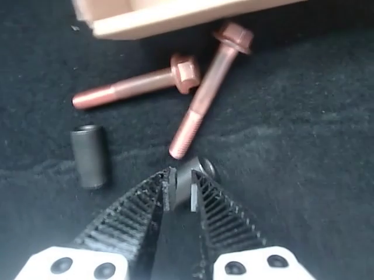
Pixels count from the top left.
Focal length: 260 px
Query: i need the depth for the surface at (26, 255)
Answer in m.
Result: 0.212
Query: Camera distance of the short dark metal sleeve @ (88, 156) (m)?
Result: 0.155
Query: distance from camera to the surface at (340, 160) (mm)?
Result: 141
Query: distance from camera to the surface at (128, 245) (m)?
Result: 0.085
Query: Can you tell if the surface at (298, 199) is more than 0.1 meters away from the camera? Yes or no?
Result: Yes.
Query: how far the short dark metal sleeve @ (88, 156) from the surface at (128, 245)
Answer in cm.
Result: 8.5
